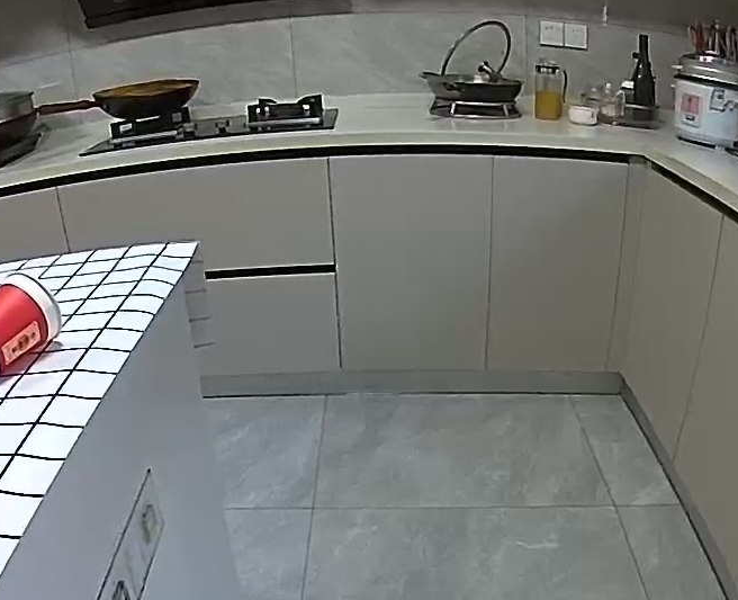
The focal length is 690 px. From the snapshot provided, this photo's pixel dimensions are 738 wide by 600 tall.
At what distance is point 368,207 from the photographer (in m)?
1.86

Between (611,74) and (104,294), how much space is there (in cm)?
207.6

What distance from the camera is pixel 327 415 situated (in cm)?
199.2

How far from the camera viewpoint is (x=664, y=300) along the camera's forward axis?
1.69 metres

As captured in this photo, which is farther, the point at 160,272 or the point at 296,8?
the point at 296,8

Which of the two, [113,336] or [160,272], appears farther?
[160,272]

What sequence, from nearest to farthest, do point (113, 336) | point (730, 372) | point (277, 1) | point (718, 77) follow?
point (113, 336) → point (730, 372) → point (718, 77) → point (277, 1)

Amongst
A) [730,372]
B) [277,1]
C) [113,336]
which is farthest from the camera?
[277,1]

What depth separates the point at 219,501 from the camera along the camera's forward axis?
0.92 meters

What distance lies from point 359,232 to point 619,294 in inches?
30.30

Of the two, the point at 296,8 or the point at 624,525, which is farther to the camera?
the point at 296,8

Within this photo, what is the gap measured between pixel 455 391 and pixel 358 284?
18.01 inches

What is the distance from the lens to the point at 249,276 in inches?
76.52

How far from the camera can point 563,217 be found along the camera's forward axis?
1861mm

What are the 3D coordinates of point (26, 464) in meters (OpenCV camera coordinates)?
(-0.217, 0.096, 0.390)

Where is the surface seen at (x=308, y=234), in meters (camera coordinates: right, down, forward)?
(-0.161, -0.181, 1.892)

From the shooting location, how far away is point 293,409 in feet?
6.69

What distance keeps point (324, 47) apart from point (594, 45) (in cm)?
89.7

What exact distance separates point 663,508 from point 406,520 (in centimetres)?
66.8

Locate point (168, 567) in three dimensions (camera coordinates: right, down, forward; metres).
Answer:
(-0.210, 0.274, 0.657)

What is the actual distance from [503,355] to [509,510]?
1.835 feet

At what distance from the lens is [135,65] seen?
7.269 feet

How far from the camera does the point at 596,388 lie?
207.3cm
